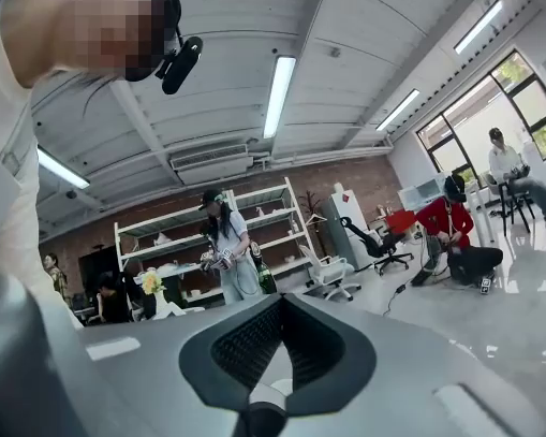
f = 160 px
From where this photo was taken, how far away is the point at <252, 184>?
roughly 11.0 ft
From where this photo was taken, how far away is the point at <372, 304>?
roughly 4.6 ft
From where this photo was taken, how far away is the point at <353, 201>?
roughly 9.4 ft
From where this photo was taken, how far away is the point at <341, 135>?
roughly 11.2 ft
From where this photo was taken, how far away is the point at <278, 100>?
roughly 5.4 ft
